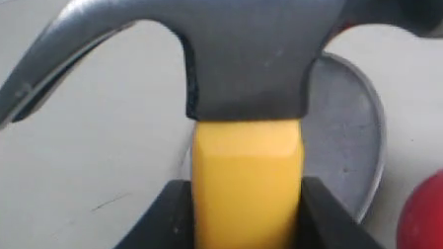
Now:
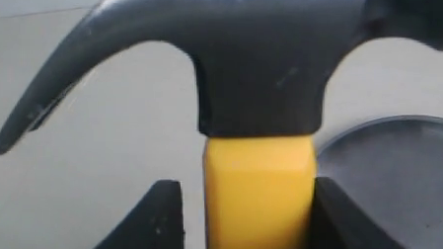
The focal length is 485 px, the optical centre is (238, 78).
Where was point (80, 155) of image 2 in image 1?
[46, 125]
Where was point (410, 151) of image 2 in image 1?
hidden
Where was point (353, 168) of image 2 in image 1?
hidden
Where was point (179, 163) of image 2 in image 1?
[124, 121]
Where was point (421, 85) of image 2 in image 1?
hidden
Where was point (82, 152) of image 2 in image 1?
[48, 123]
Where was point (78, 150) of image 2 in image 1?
[45, 121]
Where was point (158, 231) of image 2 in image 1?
on the gripper
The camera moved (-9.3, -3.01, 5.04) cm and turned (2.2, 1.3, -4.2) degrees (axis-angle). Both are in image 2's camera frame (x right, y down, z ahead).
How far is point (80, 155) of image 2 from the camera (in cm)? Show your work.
In image 1: (46, 125)
Lens distortion: small
With the camera's turn undone = (46, 125) rotated by (-2.2, -1.3, 4.2) degrees = (29, 130)
Disparity in x = 29 - 80 = -51 px
Pixels from centre = 29 - 238 = -209 px
Depth = (focal length * move right - pixels from centre * move ahead) / disparity = (485 * (-9.3) - (-209) * 5.04) / (-51) = (-4510.5 - (-1053.36)) / (-51) = -3457.14 / (-51) = 67.8 cm
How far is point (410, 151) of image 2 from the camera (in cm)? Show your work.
In image 1: hidden, so can't triangulate
Depth ~ 37.9 cm
